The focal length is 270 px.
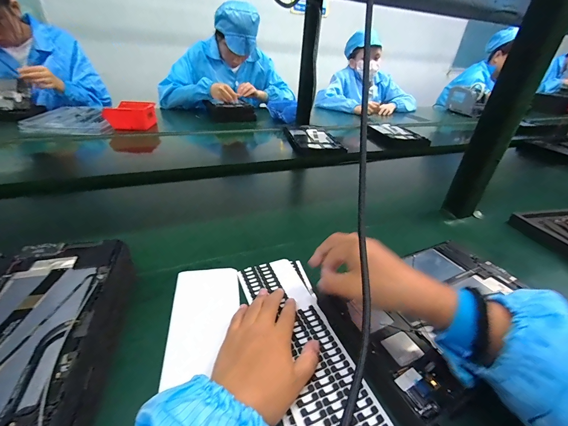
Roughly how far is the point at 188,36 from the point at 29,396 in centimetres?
216.0

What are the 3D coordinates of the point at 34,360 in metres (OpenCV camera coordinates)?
(-0.182, 0.108, 0.200)

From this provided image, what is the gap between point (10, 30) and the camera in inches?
34.41

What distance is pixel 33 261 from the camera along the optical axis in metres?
0.28

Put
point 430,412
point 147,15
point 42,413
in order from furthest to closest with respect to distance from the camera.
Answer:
point 147,15 → point 430,412 → point 42,413

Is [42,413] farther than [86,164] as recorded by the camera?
No

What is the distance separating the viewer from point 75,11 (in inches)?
60.69

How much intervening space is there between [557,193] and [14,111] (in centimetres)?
171.6

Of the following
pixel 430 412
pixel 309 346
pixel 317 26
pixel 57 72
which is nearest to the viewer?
pixel 430 412

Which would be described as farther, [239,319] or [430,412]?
[239,319]

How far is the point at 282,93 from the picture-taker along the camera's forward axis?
1272 mm

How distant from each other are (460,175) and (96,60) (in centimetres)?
211.8

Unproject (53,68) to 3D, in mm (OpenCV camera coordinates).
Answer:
(-861, -540, 1027)

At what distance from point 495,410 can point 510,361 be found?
6.8 centimetres

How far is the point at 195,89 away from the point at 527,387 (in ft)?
3.84

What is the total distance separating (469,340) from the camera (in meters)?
0.21

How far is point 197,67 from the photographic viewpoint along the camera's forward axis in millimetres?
1157

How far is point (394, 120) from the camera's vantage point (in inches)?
52.35

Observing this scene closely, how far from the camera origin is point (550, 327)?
0.621 feet

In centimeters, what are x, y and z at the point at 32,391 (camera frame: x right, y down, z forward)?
(-16.6, 11.8, 18.1)

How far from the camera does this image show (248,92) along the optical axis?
1.16 meters

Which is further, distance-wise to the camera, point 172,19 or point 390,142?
point 172,19

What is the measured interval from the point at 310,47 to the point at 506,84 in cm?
64.4
